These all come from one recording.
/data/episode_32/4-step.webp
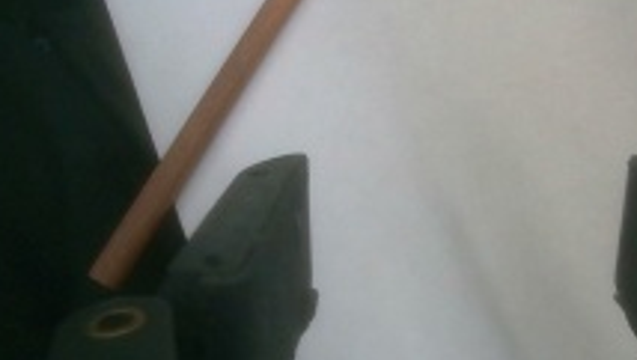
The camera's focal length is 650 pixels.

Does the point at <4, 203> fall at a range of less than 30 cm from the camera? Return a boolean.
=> True
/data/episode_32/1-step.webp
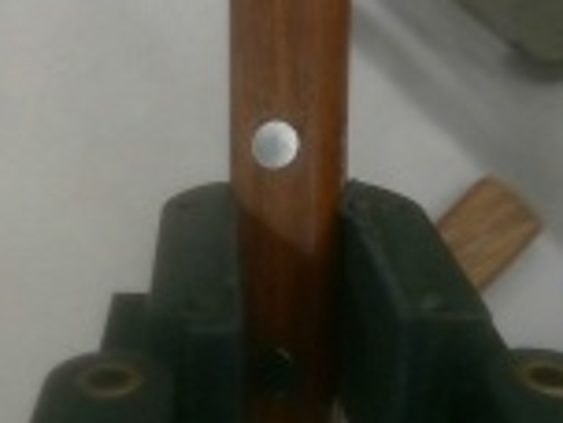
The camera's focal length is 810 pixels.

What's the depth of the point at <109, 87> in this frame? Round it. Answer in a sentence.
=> The camera sees the point at <109, 87> at a depth of 18 cm.
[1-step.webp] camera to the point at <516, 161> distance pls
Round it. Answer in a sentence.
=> The range from the camera to the point at <516, 161> is 18 cm.
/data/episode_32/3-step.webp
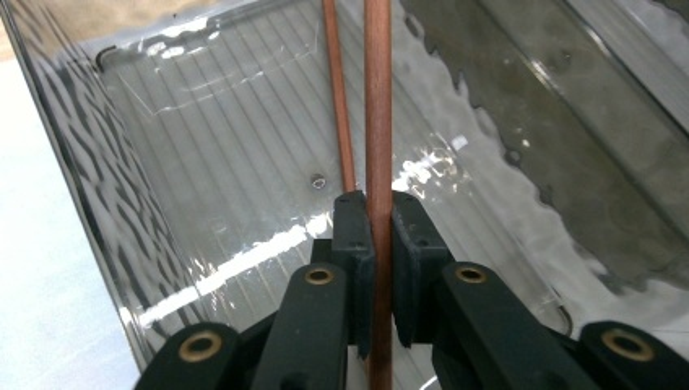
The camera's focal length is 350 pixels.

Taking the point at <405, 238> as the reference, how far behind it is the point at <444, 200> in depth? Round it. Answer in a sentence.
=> Along the optical axis, the point at <444, 200> is offset behind the point at <405, 238> by 11 cm.
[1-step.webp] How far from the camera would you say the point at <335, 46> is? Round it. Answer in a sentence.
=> The range from the camera to the point at <335, 46> is 8 cm.
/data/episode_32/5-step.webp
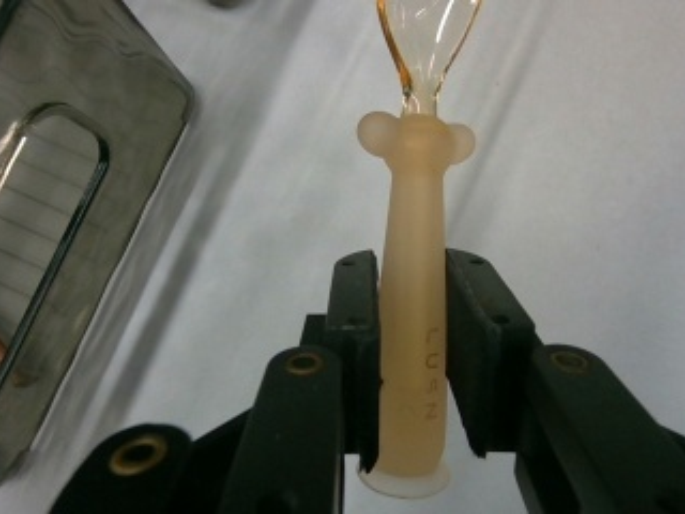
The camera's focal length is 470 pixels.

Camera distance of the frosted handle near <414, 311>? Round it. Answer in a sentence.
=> The frosted handle near <414, 311> appears at a camera distance of 9 cm.
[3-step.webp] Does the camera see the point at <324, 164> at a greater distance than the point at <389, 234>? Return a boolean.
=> True
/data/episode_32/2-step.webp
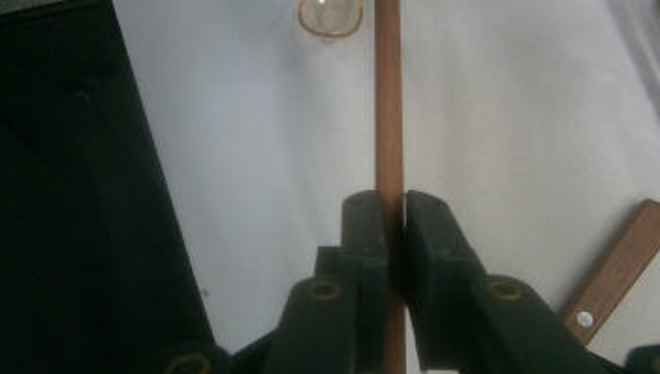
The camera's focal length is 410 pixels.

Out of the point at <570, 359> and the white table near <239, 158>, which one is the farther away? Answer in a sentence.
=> Seen from the camera, of the point at <570, 359> and the white table near <239, 158> the further one is the white table near <239, 158>.
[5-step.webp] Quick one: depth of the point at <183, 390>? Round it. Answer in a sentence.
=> In camera coordinates, the point at <183, 390> has a depth of 16 cm.
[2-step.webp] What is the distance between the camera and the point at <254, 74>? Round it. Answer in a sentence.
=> The camera depth at the point at <254, 74> is 18 cm.
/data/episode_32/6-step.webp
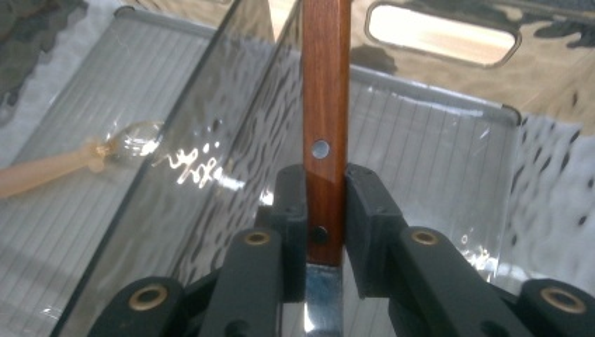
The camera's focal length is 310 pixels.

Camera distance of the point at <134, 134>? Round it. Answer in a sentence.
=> Relative to the camera, the point at <134, 134> sits at a depth of 22 cm.
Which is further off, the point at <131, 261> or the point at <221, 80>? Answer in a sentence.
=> Measured from the camera, the farther of the point at <131, 261> and the point at <221, 80> is the point at <221, 80>.
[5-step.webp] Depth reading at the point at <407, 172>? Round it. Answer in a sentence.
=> The distance from the camera to the point at <407, 172> comes out to 8 cm.
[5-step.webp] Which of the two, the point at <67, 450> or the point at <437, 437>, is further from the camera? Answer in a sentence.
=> Depth comparison of the point at <67, 450> and the point at <437, 437>: the farther is the point at <67, 450>.
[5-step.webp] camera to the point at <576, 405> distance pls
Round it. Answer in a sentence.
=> The point at <576, 405> appears at a camera distance of 6 cm.
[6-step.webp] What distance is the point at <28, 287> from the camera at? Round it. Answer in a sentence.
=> The point at <28, 287> appears at a camera distance of 19 cm.
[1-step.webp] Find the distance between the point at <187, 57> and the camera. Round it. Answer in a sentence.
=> The point at <187, 57> lies at roughly 18 cm from the camera.
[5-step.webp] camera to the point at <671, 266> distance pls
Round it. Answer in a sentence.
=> Seen from the camera, the point at <671, 266> lies at a depth of 15 cm.
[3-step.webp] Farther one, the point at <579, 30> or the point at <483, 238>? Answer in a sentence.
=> Between the point at <579, 30> and the point at <483, 238>, the object deeper in the scene is the point at <483, 238>.
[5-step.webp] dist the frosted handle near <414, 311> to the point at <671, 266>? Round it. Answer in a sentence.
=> Between the frosted handle near <414, 311> and the point at <671, 266>, the distance is 11 cm.
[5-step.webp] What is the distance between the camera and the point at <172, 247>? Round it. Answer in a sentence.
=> The distance between the lens and the point at <172, 247> is 16 cm.
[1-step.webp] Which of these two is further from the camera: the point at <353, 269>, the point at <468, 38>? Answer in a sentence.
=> Of the point at <353, 269> and the point at <468, 38>, the camera is farther from the point at <468, 38>.
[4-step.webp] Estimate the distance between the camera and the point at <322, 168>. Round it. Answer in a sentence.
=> The depth of the point at <322, 168> is 18 cm.
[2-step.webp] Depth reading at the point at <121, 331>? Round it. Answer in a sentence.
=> By my estimate, the point at <121, 331> is 17 cm from the camera.
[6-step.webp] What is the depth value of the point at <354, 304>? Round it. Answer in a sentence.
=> The point at <354, 304> is at a depth of 18 cm.
